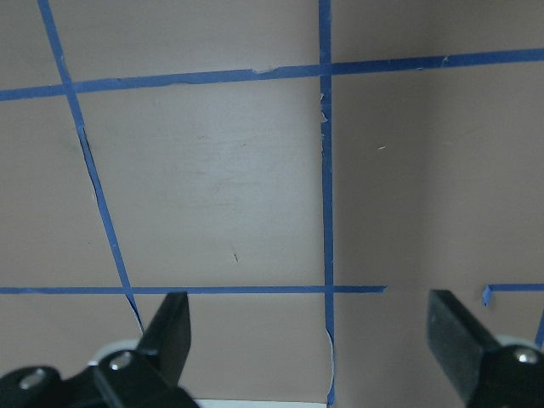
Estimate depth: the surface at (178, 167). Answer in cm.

39.7 cm from the camera.

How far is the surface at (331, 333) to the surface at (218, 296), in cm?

It's about 14.3 cm.

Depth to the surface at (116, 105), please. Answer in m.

0.375 m, roughly.

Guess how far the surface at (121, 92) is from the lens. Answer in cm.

About 36.9 cm from the camera.

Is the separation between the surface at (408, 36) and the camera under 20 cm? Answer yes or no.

No

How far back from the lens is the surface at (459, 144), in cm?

Approximately 36.3 cm.

